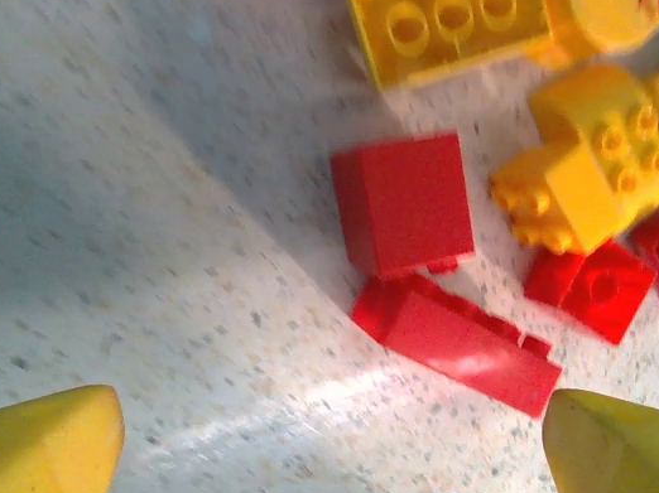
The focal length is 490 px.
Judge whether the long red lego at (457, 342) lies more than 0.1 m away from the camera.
yes
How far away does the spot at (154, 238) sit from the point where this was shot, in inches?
roughly 6.1 in
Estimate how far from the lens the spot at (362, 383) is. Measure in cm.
roughly 17.9 cm
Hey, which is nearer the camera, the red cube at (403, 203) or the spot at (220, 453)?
the red cube at (403, 203)
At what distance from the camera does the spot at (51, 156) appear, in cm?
roughly 14.5 cm
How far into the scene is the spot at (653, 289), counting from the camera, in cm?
roughly 20.7 cm
